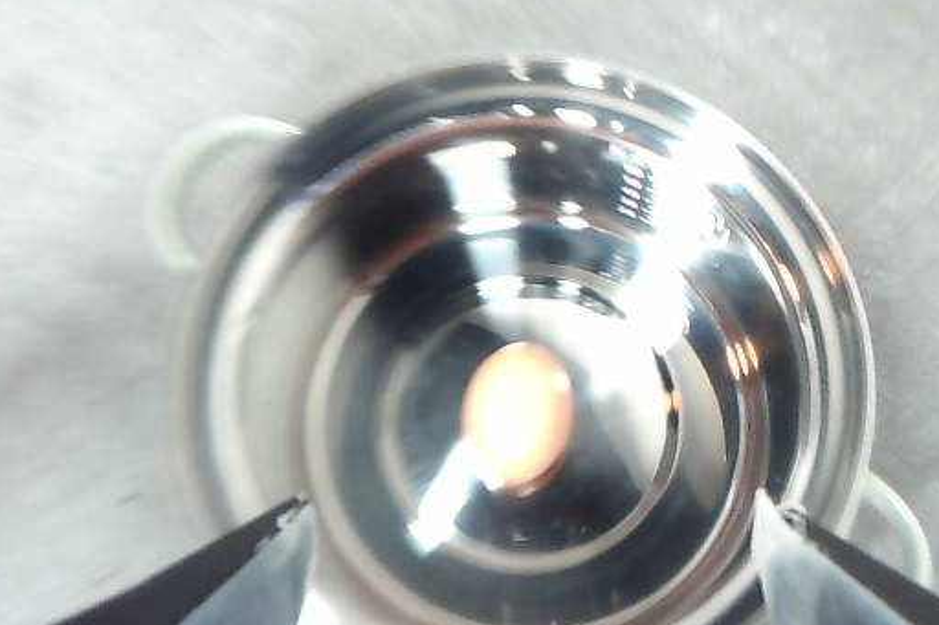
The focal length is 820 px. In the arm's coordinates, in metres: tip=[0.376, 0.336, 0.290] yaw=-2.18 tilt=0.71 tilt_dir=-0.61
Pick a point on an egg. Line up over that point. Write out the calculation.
Egg: at (518, 413)
Where the gripper would land: (543, 596)
Offset right in the picture: about -0.012 m
Offset up in the picture: about 0.076 m
Picture right, in the arm's axes = (cos(yaw), sin(yaw)) = (cos(-2.18), sin(-2.18)) = (-0.572, -0.820)
Picture up, in the arm's axes = (-sin(yaw), cos(yaw)) = (0.820, -0.572)
Move = offset right * picture right + offset up * picture up = -0.012 * (-0.572, -0.820) + 0.076 * (0.820, -0.572) = (0.069, -0.034) m
New position = tip + move = (0.376, 0.336) + (0.069, -0.034) = (0.445, 0.302) m
Length of the move = sqrt(0.069^2 + (-0.034)^2) = 0.077 m
Already lined up (within 0.02 m)? 0.077 >= 0.02, so no
